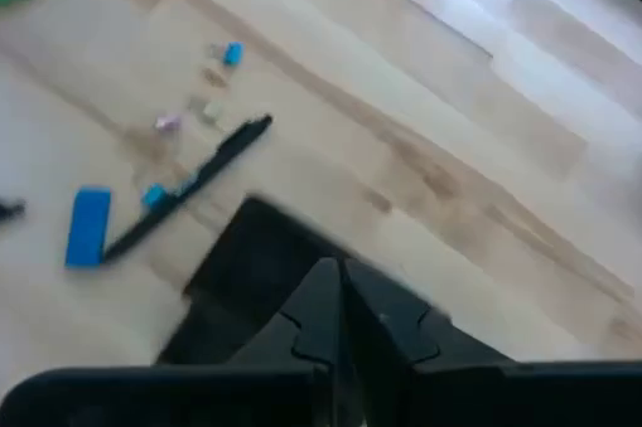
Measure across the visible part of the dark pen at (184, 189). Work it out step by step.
True size ≈ 14.0 cm
Opposite edges: (105, 261), (267, 115)
Size in the image = sqrt((267 - 105)^2 + (261 - 115)^2) = 218 px
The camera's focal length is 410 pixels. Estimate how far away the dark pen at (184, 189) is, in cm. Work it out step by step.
Depth = focal length * true size / size in the image = 410 * 14.0 / 218 = 26.3 cm
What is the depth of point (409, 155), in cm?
29.4
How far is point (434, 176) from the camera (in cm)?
29.3
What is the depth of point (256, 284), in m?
0.262
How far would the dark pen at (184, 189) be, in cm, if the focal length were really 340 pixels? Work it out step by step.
Depth = focal length * true size / size in the image = 340 * 14.0 / 218 = 21.8 cm
